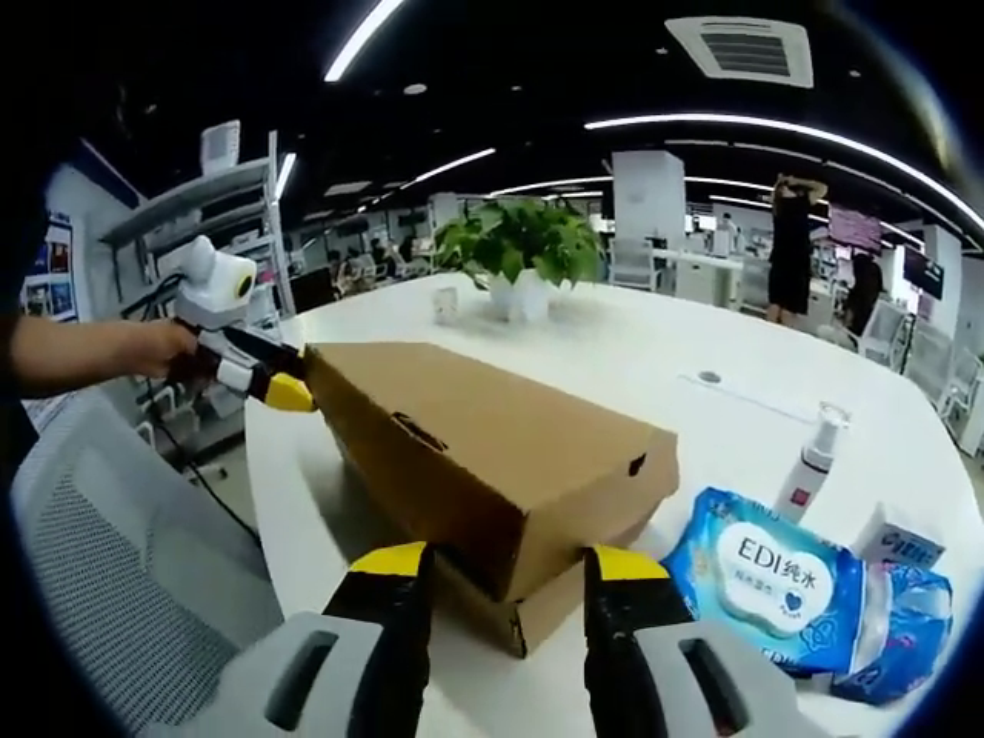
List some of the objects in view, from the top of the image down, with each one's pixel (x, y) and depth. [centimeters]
- green potted plant: [515, 251]; 59.6 cm
- gray mesh chair: [631, 265]; 299.8 cm
- gray mesh chair: [755, 272]; 214.2 cm

